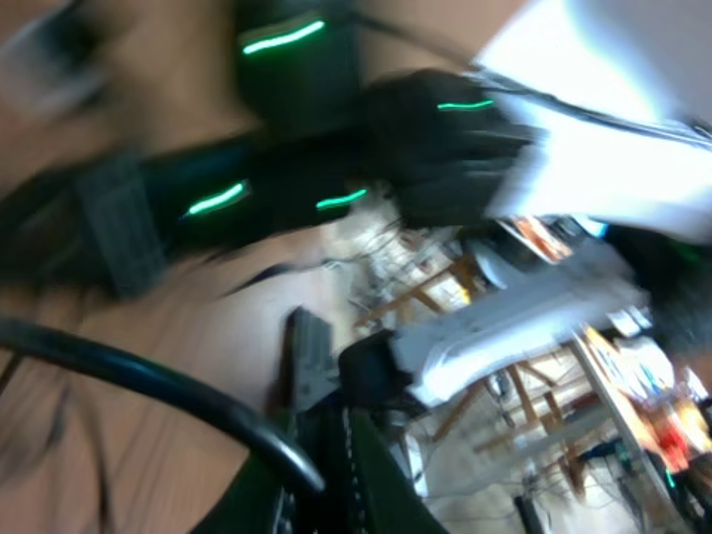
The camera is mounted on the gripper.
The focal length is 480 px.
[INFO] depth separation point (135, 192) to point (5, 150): 268mm.
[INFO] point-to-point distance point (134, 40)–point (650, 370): 1952mm.
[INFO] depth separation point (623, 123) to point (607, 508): 2295mm.
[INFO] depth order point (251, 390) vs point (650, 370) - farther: Point (650, 370).
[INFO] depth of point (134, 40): 775mm.
